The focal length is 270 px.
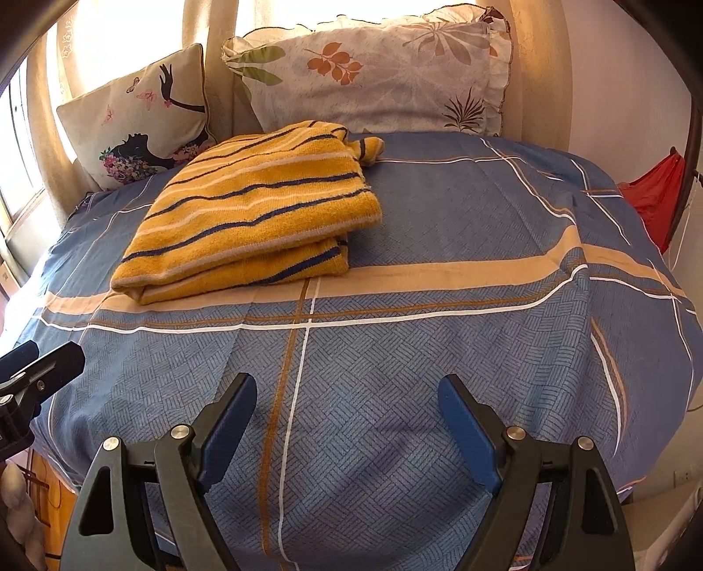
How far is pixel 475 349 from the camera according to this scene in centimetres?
13.1

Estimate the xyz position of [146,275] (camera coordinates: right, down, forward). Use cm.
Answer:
(-14.9, -2.0, 16.1)

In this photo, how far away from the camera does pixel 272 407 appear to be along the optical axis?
0.391ft

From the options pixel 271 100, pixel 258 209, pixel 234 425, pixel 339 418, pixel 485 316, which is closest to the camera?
pixel 234 425

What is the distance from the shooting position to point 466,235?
7.69 inches

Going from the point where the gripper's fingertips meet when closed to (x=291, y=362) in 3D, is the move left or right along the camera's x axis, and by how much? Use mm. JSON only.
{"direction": "left", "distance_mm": 30}

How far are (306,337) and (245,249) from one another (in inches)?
2.68

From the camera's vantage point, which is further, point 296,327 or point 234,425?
point 296,327

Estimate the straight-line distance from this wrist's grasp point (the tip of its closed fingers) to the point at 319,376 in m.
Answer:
0.01

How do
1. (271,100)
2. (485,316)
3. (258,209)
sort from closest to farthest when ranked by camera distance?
(485,316) < (258,209) < (271,100)

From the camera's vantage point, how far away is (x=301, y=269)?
6.68 inches

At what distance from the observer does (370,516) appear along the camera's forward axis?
8.4cm

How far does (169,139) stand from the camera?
1.128 feet

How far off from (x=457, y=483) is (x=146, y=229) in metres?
0.26

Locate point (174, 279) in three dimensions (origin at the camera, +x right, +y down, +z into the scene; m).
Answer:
(-0.126, -0.017, 0.168)

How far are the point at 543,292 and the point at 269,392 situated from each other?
0.18m

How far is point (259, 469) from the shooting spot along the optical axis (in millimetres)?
98

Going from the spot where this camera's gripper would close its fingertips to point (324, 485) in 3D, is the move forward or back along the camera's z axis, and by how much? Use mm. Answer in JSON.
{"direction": "back", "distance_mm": 36}

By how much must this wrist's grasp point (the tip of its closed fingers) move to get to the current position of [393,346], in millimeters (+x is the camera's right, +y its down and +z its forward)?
(23, -13, 9)

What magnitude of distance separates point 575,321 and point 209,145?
0.60 meters

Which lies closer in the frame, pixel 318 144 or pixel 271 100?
pixel 318 144

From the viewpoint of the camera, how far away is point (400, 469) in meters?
0.10

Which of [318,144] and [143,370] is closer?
[143,370]

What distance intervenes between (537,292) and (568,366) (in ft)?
0.23

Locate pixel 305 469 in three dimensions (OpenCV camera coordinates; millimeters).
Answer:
(-18, 71, 98)

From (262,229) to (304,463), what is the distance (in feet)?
0.44

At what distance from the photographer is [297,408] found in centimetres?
11.8
